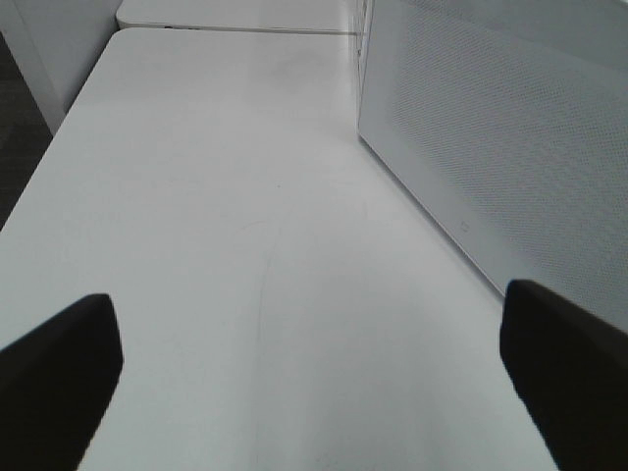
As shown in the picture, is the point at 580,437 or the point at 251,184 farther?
the point at 251,184

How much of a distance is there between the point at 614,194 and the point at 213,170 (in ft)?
1.191

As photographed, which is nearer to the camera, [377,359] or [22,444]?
[22,444]

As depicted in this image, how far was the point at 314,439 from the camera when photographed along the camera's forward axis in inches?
13.00

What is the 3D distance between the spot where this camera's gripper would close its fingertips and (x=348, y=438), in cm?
24.4

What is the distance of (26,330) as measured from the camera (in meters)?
0.384

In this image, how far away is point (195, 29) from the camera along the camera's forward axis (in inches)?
28.17

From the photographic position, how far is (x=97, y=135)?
1.799 feet

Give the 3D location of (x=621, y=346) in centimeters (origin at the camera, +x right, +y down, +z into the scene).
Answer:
(5.5, 2.4, 8.7)

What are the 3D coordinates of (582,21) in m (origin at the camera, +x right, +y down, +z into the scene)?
(0.146, -0.104, 0.263)

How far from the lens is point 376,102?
489 mm

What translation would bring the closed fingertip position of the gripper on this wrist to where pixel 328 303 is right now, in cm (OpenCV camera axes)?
(1.3, 4.3, 28.1)

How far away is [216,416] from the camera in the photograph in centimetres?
34.0

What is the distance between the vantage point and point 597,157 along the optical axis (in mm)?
284

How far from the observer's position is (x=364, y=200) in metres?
0.483

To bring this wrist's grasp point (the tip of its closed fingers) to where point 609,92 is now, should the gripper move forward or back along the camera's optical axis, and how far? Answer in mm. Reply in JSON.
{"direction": "forward", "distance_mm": 142}

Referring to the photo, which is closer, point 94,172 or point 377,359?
point 377,359

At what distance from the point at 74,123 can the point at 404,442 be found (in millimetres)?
485

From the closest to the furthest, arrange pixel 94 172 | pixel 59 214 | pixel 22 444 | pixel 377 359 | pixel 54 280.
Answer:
pixel 22 444, pixel 377 359, pixel 54 280, pixel 59 214, pixel 94 172

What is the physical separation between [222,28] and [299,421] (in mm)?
573

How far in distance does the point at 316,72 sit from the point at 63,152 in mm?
320

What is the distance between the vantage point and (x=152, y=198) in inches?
19.00

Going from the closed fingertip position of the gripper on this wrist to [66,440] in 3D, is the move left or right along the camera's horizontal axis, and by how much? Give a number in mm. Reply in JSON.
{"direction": "left", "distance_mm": 49}

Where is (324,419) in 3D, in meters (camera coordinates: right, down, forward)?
(0.008, 0.143, 0.339)

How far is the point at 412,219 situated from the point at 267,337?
7.15 inches

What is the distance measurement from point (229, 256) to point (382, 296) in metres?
0.140

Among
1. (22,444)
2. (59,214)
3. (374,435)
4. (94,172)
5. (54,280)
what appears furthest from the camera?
(94,172)
